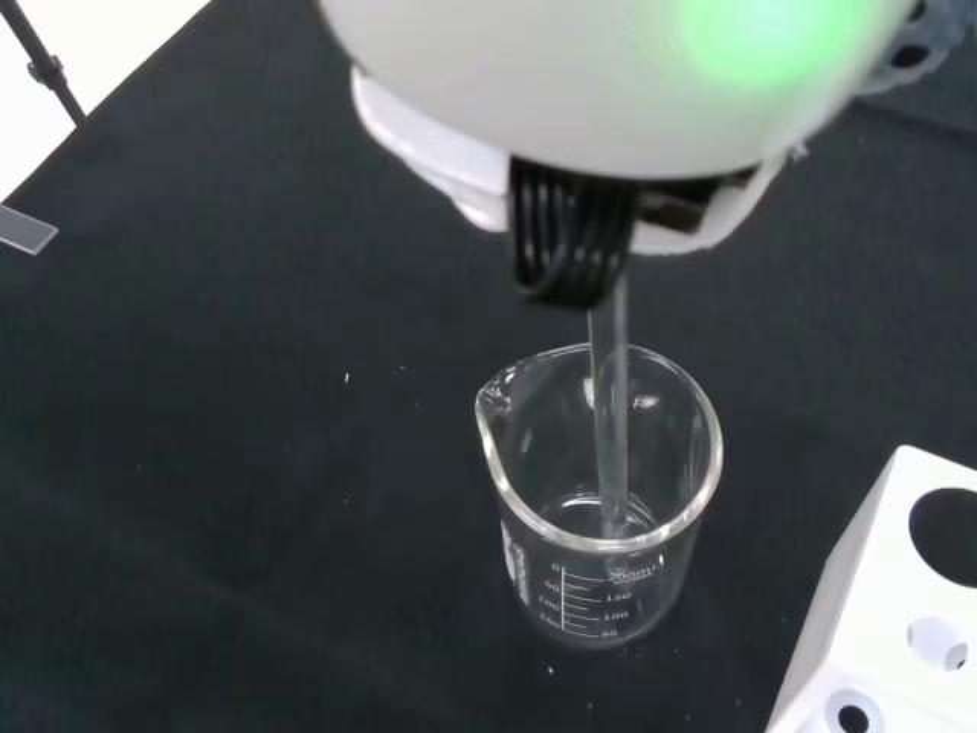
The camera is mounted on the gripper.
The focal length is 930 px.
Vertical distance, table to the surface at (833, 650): 3.4 inches.
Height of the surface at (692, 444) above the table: 3.4 inches.
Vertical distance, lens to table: 13.0 inches.
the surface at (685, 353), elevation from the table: 0.0 inches.
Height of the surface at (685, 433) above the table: 3.3 inches.
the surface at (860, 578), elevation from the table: 3.4 inches.
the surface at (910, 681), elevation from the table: 3.4 inches.
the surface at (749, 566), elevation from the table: 0.0 inches.
